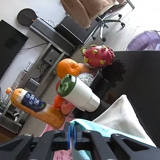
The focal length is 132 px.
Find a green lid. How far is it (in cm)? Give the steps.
Pixel: (67, 86)
Opposite edges: (60, 95), (72, 75)
Apparent span = √((72 - 60)² + (95 - 75)²) = 23 px
Physical span ≈ 7.8 cm
Depth = focal length · physical span / apparent span = 132 · 7.8 / 23 = 44.8 cm
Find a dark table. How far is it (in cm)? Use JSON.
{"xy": [159, 86], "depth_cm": 31.2}
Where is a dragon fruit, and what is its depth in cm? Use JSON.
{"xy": [97, 56], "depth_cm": 53.3}
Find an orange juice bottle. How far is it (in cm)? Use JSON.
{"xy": [37, 109], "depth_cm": 54.6}
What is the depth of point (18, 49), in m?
2.230
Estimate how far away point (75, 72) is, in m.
0.521
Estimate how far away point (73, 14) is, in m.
1.348
